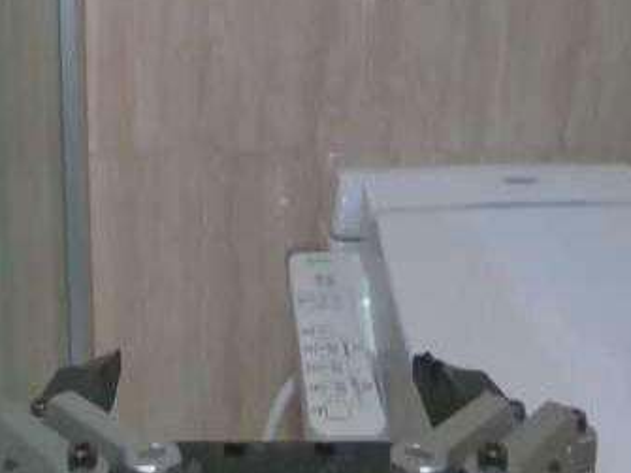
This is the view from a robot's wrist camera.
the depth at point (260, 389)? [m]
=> Its depth is about 1.011 m.
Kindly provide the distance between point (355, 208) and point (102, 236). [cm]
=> It's about 40.3 cm.
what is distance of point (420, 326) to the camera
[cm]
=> Its depth is about 55.7 cm.
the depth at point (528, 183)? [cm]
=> That's 75.5 cm.
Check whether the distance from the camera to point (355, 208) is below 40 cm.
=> No.
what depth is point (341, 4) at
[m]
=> I'd estimate 0.959 m.
